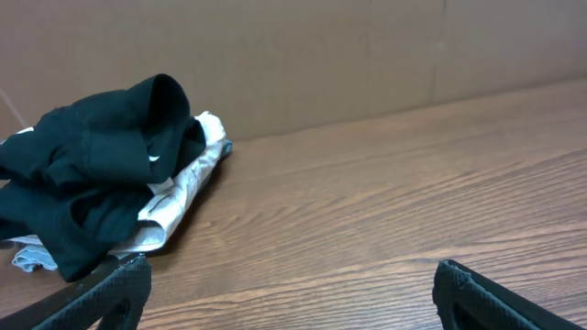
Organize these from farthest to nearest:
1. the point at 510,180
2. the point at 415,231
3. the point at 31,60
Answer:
the point at 31,60
the point at 510,180
the point at 415,231

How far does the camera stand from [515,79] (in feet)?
2.102

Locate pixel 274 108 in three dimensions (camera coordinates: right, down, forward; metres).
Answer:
(-0.041, -0.116, 0.599)

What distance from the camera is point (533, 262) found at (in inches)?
10.99

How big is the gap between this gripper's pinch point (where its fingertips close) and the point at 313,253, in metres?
0.243

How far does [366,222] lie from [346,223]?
0.95 inches

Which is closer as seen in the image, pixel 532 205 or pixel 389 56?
pixel 532 205

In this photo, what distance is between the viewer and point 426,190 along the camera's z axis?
15.60 inches

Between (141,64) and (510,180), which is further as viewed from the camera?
(141,64)

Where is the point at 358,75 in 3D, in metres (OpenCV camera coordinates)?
(0.124, -0.178, 0.584)

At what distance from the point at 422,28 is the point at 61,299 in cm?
63.6

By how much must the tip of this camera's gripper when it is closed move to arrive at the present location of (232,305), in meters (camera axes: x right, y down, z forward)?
(-0.060, 0.102, 0.192)

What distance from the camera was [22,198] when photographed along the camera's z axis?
0.308 m

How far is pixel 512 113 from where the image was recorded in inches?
21.83

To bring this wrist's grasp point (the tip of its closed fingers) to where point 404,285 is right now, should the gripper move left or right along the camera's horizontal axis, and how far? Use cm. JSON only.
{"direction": "right", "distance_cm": 10.5}

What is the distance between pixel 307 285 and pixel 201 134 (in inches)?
10.15

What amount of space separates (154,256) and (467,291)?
365mm

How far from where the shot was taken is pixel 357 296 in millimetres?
276

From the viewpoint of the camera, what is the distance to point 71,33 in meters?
0.484

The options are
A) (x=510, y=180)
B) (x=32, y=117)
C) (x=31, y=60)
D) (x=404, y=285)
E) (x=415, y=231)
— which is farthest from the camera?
(x=32, y=117)

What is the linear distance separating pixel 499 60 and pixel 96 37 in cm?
76.5

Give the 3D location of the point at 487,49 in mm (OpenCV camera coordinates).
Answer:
(389, -235, 595)

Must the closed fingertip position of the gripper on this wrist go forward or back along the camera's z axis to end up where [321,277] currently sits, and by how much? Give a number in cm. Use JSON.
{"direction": "forward", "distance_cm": 20.6}

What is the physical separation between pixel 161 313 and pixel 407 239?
0.265 m

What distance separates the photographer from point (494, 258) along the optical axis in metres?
0.289

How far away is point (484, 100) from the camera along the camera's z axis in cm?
62.3

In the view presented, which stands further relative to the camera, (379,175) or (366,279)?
(379,175)
